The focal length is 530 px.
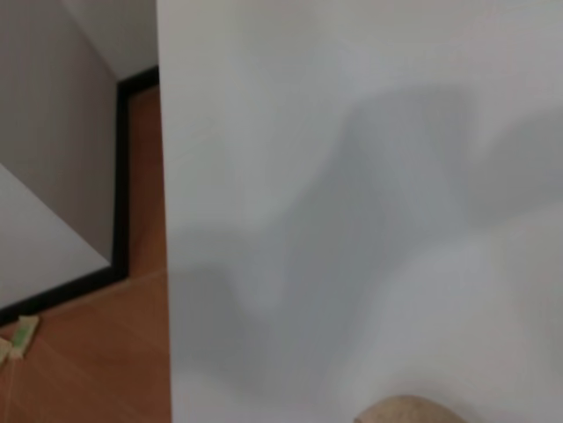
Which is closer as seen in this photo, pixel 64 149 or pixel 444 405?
pixel 444 405

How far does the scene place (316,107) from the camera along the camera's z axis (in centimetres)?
38.7

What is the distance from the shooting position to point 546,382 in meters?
0.23

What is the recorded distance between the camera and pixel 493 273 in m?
0.27

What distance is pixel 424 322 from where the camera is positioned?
266 mm

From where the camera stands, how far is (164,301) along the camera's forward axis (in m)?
1.29

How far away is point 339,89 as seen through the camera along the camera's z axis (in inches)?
15.36

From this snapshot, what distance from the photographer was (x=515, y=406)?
231 millimetres

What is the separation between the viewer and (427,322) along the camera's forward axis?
0.873ft

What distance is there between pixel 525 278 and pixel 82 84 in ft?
4.88

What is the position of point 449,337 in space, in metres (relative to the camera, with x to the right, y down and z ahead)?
(0.078, 0.060, 0.258)

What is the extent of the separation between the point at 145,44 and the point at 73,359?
1.00m

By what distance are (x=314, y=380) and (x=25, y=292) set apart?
1.29m

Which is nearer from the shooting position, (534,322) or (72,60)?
(534,322)

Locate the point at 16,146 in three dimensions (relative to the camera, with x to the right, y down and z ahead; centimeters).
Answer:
(-56.3, -13.7, 111.6)

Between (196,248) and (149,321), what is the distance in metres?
0.99

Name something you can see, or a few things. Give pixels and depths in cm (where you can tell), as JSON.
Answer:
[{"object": "brown floor", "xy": [98, 353], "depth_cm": 126.1}, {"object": "egg yolk pastry", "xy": [409, 411]}]
